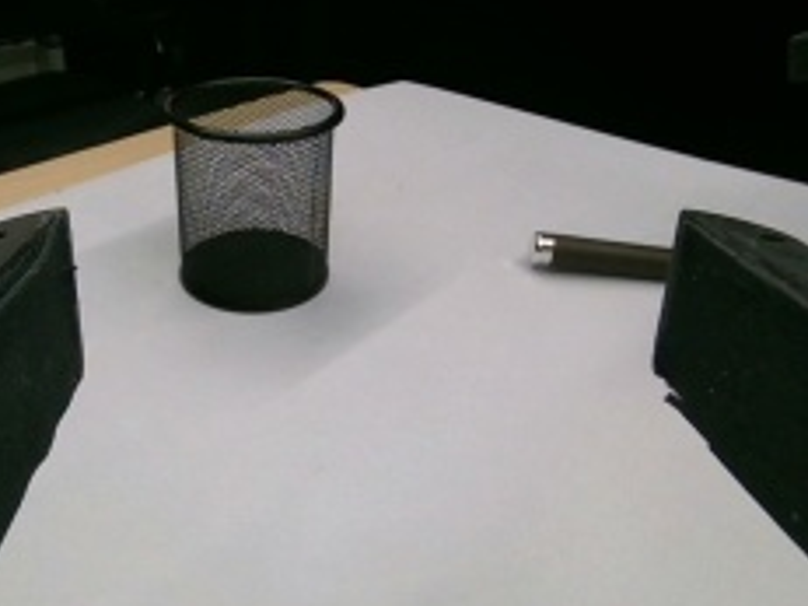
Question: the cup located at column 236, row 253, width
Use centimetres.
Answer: 7.5

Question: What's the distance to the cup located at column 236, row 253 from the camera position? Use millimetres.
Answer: 381

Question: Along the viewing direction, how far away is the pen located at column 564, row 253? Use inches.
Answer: 17.1

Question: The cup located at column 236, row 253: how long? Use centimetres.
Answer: 12.6

